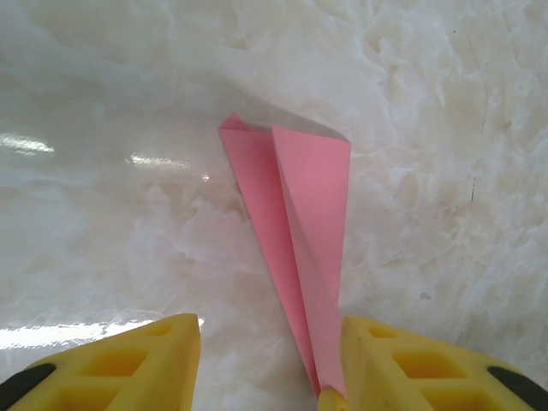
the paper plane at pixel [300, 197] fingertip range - 4.2 inches
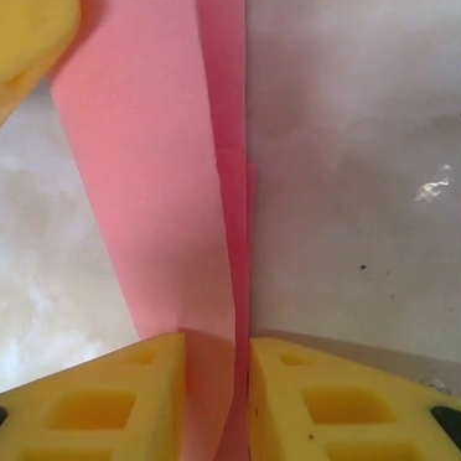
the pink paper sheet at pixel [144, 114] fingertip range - 1.9 inches
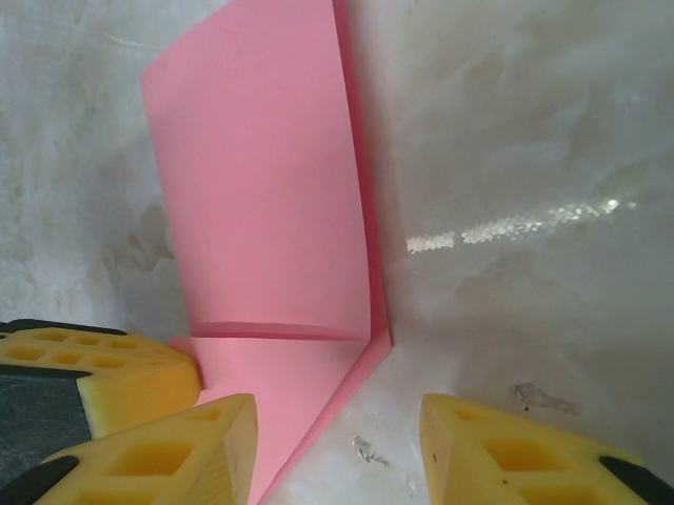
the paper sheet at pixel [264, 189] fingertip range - 2.8 inches
